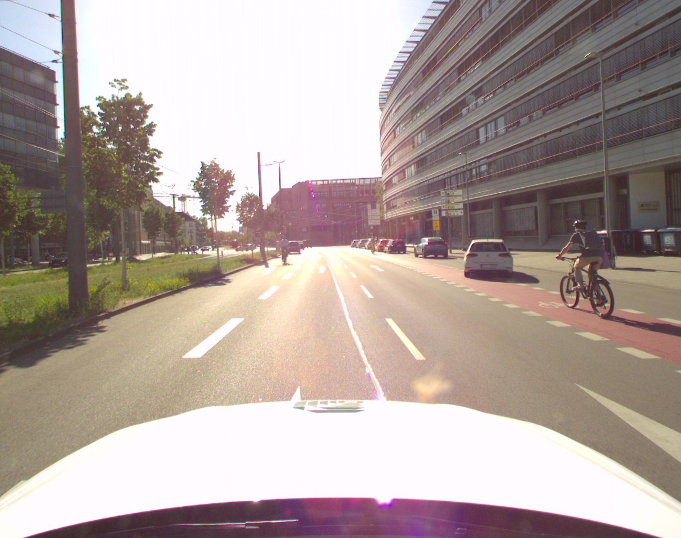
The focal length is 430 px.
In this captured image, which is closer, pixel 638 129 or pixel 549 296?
pixel 549 296

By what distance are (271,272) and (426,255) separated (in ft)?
47.2

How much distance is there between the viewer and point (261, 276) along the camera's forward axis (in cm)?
1836

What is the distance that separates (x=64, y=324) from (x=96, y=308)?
7.04ft

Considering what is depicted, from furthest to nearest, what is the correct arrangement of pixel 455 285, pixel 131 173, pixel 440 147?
pixel 440 147 > pixel 455 285 > pixel 131 173

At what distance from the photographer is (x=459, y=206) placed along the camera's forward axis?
3632 cm

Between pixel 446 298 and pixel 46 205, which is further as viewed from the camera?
pixel 46 205

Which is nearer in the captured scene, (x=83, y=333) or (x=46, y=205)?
(x=83, y=333)

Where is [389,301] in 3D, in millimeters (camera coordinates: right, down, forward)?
(1161, 772, 10702)

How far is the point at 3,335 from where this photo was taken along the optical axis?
706 centimetres

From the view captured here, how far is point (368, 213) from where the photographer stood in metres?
78.6

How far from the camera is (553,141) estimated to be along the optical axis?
27.7 m

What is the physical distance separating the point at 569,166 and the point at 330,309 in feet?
75.7

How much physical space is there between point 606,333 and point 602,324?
81 centimetres

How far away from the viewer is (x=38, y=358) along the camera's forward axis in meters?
5.82

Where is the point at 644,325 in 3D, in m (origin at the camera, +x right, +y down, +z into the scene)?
(5.06, 0.90, 7.50)

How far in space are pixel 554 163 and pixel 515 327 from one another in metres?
24.3

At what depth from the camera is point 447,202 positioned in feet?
119

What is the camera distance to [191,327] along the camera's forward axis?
7831mm

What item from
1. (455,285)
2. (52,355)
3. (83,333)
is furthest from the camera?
(455,285)

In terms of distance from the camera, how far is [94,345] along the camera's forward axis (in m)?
6.52

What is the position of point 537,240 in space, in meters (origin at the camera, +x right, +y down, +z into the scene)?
(14.05, -2.06, 31.44)

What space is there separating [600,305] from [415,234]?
50.5 meters
